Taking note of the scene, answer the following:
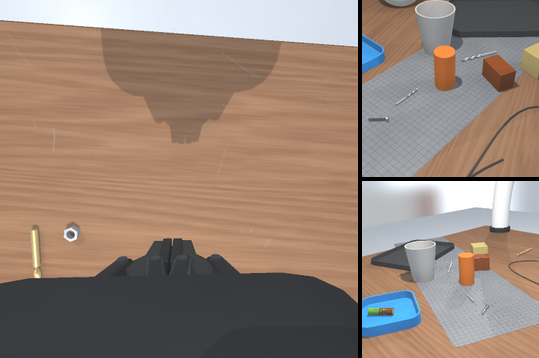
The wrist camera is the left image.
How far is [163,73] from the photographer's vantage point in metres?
0.23

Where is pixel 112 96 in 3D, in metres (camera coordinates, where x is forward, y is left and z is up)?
(0.228, 0.062, 0.078)

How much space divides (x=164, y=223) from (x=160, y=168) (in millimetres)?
56

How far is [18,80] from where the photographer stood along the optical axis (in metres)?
0.23

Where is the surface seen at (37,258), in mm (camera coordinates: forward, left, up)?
(243, 142, -80)

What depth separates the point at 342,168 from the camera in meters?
0.23

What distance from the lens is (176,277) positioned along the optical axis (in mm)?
60

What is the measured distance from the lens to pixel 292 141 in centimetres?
23.1

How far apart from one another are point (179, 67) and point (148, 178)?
0.356ft

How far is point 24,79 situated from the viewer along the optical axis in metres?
0.23

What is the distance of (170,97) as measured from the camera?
0.747ft

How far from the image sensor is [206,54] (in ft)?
0.73

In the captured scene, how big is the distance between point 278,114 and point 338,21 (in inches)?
38.27

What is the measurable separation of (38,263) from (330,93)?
13.01 inches

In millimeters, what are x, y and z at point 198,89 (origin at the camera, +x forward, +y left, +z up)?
(227, -18, 84)

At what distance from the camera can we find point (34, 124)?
23.3cm

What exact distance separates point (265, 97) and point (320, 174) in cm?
9.4

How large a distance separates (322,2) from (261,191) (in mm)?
1020
